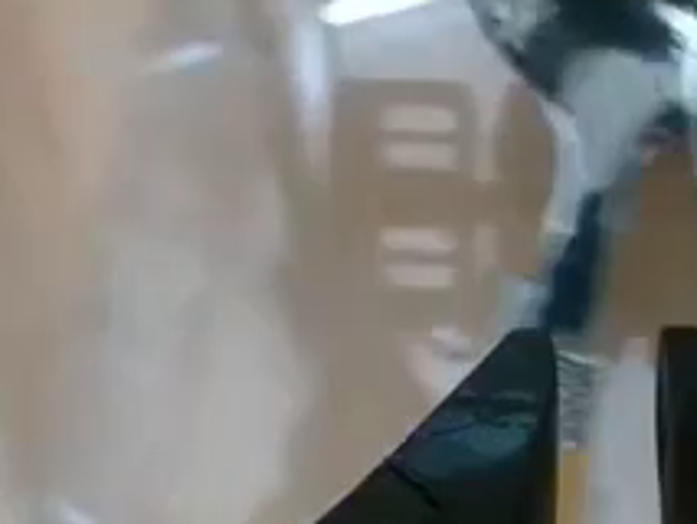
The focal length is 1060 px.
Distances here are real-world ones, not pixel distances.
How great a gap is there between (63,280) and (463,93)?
63 mm

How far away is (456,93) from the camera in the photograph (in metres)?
0.13

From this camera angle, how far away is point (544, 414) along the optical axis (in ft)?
0.28

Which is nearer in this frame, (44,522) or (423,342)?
(423,342)

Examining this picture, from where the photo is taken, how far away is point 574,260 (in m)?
0.12

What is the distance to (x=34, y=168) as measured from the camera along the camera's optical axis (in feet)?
0.50

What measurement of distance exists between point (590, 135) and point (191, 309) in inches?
2.53

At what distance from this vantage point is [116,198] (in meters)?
0.15

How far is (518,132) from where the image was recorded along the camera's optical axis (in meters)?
0.13

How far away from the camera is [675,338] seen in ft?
0.33

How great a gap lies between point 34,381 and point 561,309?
0.258 ft

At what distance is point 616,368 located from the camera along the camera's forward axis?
0.427ft

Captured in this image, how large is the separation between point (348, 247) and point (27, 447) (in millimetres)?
60

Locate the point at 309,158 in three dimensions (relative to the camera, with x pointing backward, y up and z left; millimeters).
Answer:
(-139, 13, 5)

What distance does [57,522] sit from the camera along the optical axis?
0.544 ft

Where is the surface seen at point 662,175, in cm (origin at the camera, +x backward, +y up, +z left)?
(-11.8, 1.0, -3.6)

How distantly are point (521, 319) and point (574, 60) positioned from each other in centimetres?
3.9

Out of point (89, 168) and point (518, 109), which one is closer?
point (518, 109)

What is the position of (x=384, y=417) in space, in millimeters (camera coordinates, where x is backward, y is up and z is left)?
(-145, -21, -5)

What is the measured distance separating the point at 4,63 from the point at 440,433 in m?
0.10
